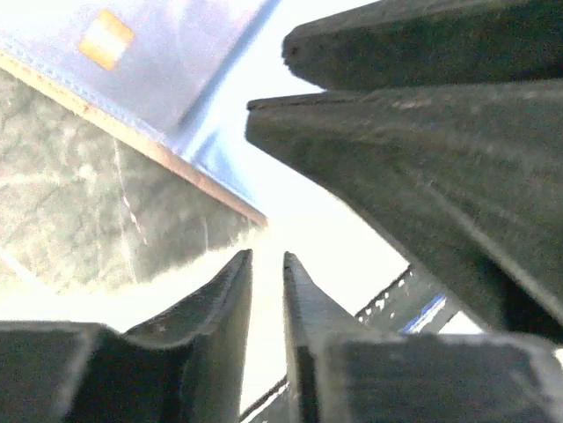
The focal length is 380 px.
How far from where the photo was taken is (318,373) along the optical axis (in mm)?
38

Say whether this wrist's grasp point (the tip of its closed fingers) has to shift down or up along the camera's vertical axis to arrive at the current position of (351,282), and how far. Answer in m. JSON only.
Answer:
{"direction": "down", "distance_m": 0.024}

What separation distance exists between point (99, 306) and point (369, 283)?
16.1cm

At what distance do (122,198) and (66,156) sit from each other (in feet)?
0.071

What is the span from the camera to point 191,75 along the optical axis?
0.387ft

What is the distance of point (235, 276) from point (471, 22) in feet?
0.273

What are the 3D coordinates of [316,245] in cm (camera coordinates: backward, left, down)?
(-19.3, -1.8, 1.7)

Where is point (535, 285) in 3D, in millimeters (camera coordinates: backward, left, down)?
(-71, -48, 14)

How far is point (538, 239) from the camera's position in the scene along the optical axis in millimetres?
72

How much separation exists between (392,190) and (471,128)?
25mm

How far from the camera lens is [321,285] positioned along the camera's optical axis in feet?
0.695

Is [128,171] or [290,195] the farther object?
[290,195]

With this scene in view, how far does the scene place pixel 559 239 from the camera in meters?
0.071

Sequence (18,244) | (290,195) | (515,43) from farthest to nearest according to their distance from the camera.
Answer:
1. (290,195)
2. (18,244)
3. (515,43)

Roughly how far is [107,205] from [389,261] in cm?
17.9

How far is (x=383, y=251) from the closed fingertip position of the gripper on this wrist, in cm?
11.0

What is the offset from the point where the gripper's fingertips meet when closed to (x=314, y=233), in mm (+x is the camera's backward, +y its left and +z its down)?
(-39, -22, -8)

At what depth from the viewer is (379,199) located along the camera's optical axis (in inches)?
3.36

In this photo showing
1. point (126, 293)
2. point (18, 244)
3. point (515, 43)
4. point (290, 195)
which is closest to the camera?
point (515, 43)

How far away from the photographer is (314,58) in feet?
0.300

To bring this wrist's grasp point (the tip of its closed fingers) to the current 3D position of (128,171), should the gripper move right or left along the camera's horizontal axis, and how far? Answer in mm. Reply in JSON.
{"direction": "left", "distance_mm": 43}

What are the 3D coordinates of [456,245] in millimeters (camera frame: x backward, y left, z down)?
(-89, -41, 8)

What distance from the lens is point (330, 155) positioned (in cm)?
7.7

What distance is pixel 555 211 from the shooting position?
6.5 cm

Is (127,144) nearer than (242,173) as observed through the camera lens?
Yes

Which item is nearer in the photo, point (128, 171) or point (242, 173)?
point (128, 171)
